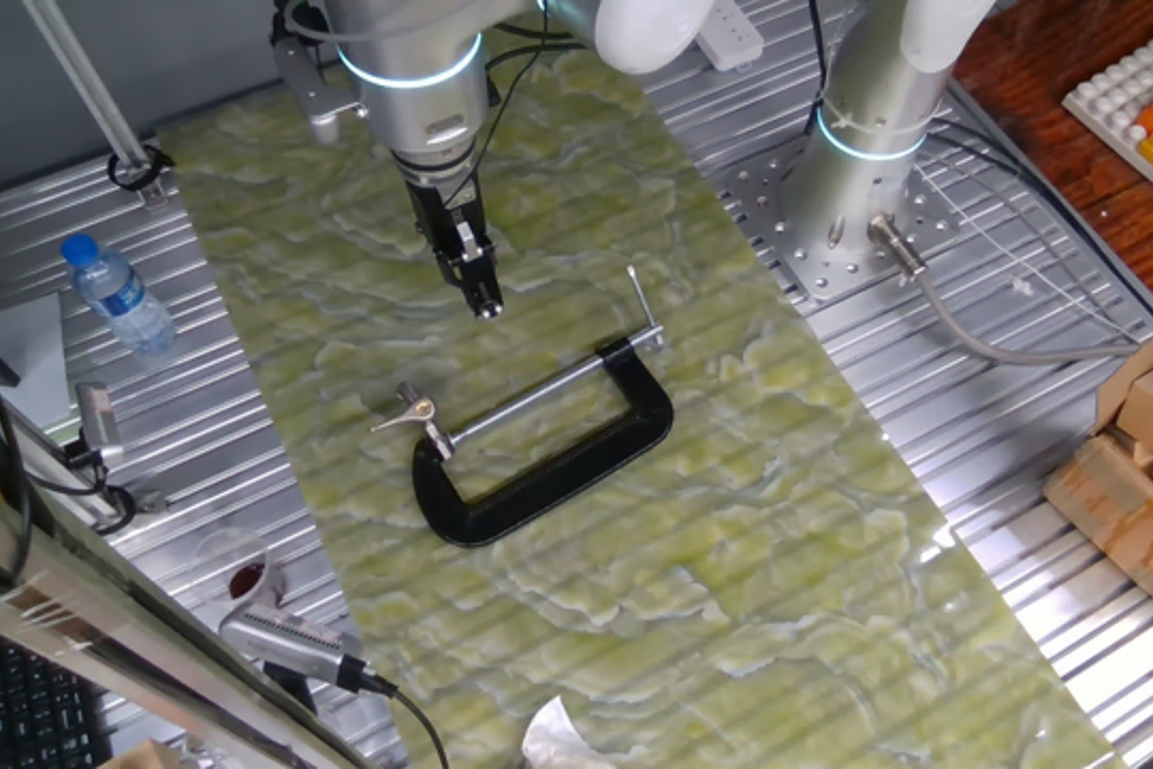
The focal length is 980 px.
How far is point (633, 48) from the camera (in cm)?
63.3
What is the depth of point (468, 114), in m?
0.730
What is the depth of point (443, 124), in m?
0.720
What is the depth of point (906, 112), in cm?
102.3
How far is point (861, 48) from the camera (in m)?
0.986
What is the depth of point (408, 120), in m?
0.709
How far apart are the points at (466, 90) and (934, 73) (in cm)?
51.2
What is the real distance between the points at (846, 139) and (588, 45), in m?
0.503
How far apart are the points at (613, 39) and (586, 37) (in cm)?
2.6
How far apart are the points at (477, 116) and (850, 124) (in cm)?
47.9
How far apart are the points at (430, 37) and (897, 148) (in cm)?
59.9
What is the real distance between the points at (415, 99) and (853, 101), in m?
0.523
